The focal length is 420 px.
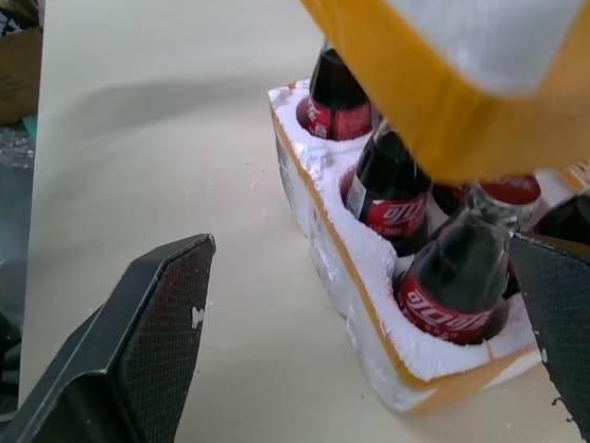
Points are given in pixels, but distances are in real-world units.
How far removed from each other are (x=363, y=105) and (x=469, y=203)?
5.82 inches

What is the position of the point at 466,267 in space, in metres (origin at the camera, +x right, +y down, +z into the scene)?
(0.080, 0.021, 0.193)

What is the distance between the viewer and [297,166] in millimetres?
298

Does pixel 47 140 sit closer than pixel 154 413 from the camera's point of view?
No

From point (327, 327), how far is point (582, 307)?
9.62 inches

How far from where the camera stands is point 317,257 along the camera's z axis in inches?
12.48

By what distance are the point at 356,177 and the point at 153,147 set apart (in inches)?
10.21

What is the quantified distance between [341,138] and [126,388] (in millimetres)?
270

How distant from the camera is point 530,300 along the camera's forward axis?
9.3cm

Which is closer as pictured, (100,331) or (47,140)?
(100,331)

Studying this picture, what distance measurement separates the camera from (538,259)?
89mm

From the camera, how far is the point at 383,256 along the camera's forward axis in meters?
0.243

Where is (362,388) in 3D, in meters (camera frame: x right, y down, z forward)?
(0.046, 0.112, 0.280)

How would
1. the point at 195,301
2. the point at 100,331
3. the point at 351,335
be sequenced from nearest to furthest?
the point at 100,331
the point at 195,301
the point at 351,335

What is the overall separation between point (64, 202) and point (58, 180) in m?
0.033

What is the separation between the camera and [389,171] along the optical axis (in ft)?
0.785

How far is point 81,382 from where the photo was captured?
57 mm

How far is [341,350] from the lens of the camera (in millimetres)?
297

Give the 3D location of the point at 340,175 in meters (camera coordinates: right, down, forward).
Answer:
(0.031, -0.031, 0.284)

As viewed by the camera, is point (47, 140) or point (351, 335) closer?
point (351, 335)

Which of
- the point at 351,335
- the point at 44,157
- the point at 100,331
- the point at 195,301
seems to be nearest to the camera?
the point at 100,331

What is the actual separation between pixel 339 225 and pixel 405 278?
1.98 inches

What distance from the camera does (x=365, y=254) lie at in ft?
0.792
